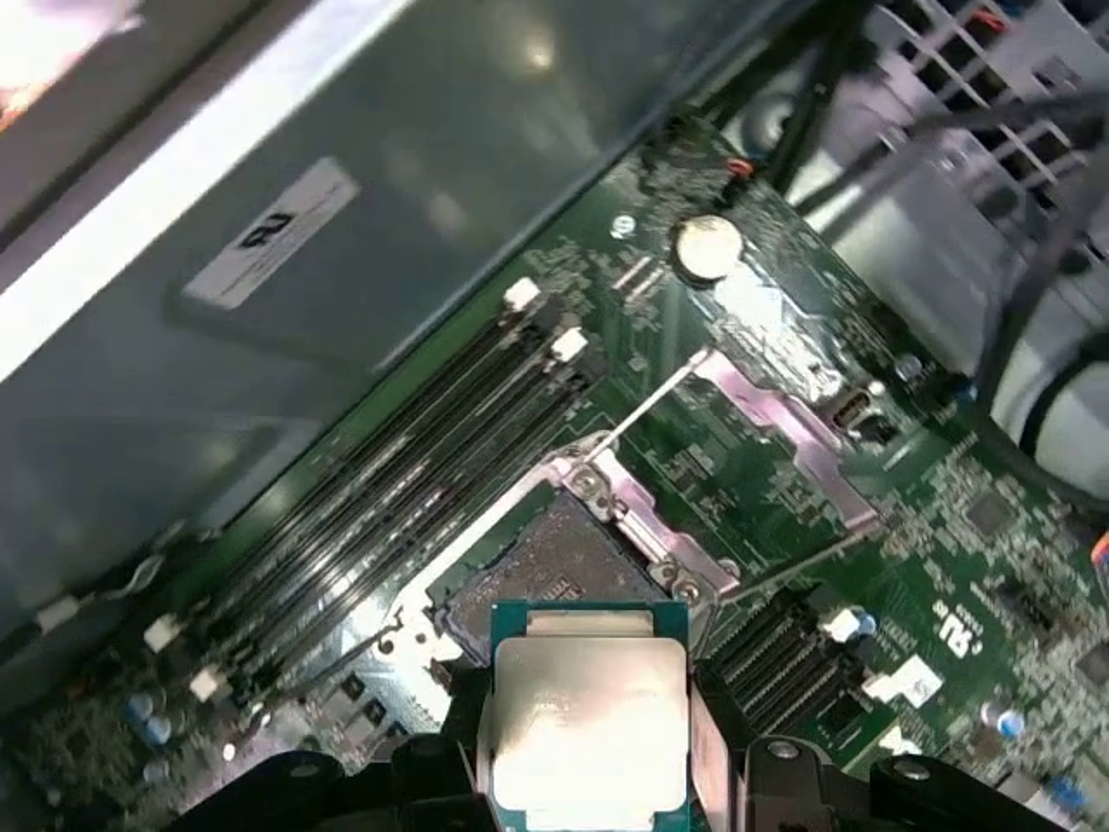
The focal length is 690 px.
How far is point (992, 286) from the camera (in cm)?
23.1
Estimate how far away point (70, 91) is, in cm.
6.9
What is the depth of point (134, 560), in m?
0.191
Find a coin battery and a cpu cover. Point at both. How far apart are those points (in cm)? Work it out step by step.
Coin battery: at (702, 248), depth ≈ 21.3 cm
Cpu cover: at (789, 408), depth ≈ 21.6 cm
Gap across the image ≈ 5.7 cm
Depth gap = 21.6 − 21.3 = 0.3 cm
Distance = √(gap across the image² + depth gap²) = √(5.7² + 0.3²) = 5.7 cm
